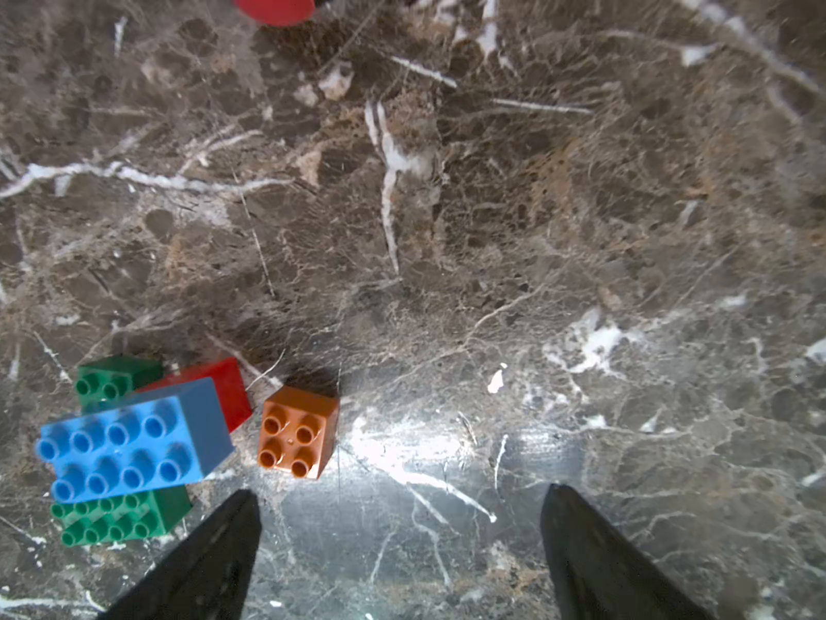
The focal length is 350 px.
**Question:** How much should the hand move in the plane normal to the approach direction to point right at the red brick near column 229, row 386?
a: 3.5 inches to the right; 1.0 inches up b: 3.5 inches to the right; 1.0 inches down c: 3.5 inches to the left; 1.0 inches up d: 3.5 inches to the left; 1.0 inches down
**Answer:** d

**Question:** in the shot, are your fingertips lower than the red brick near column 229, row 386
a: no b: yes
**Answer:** b

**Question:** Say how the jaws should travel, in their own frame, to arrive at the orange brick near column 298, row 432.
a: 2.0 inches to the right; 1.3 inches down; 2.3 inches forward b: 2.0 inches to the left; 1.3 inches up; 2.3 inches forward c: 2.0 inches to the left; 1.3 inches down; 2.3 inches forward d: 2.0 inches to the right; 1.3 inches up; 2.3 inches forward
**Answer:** c

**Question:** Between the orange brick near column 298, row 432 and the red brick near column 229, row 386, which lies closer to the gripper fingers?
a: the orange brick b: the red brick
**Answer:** a

